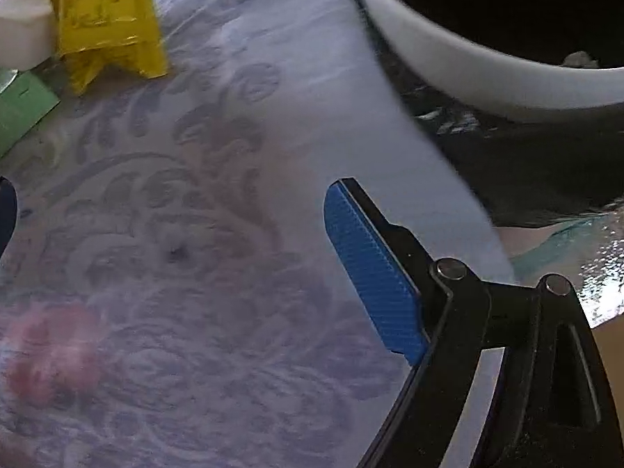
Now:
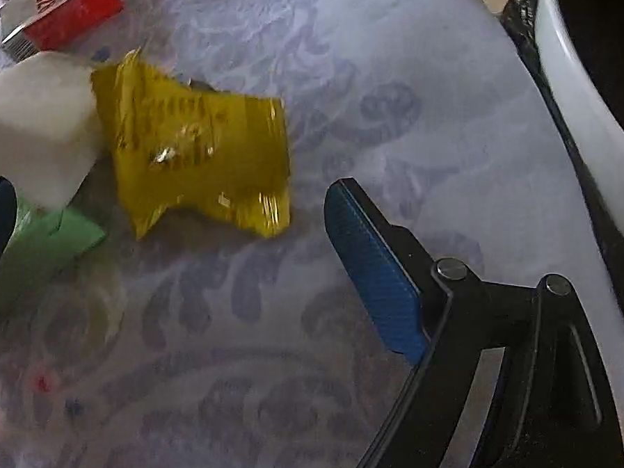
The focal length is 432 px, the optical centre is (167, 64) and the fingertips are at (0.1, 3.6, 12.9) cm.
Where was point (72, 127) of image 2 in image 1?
[39, 16]
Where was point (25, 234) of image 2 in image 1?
[4, 94]
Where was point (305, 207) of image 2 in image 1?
[178, 64]
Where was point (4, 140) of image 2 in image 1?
out of view
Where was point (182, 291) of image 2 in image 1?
[100, 123]
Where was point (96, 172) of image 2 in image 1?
[56, 63]
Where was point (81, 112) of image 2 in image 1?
[42, 13]
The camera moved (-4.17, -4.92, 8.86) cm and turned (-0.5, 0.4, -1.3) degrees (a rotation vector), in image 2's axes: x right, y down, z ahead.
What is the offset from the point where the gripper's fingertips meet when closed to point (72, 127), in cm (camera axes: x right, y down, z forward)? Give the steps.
In image 1: (39, 16)
Lens distortion: small
With the camera's turn undone = (39, 16) rotated by (0.5, -0.4, 1.3) degrees = (37, 9)
Shift in y = 9 - 127 = -118 px
Pixels from centre = 9 - 64 = -55 px
Depth = (focal length * move down - pixels from centre * move ahead) / shift = (432 * (-4.92) - (-55) * 8.86) / (-118) = (-2125.44 - (-487.3)) / (-118) = -1638.14 / (-118) = 13.9 cm
Right of the camera = (x - centre x) * depth / focal length = (72 - 167) * 13.9 / 432 = -3.1 cm
Down from the camera = (y - centre y) * depth / focal length = (127 - 64) * 13.9 / 432 = 2.0 cm
From the fingertips = (right, down, depth) - fingertips = (-3.1, 2.0, 13.9) - (0.1, 3.6, 12.9) = (-3.2, -1.6, 1.0) cm
Would the fingertips close on that exact spot? maybe
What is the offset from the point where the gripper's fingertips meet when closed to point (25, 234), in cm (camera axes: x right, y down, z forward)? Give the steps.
In image 1: (4, 94)
Lens distortion: too large to triangulate
Depth by eye: about 13.8 cm
Right of the camera: about -5.0 cm
Down from the camera: about 6.0 cm
From the fingertips = (right, down, depth) - fingertips = (-5.0, 6.0, 13.8) - (0.1, 3.6, 12.9) = (-5.1, 2.4, 0.9) cm
Would the fingertips close on that exact spot? no
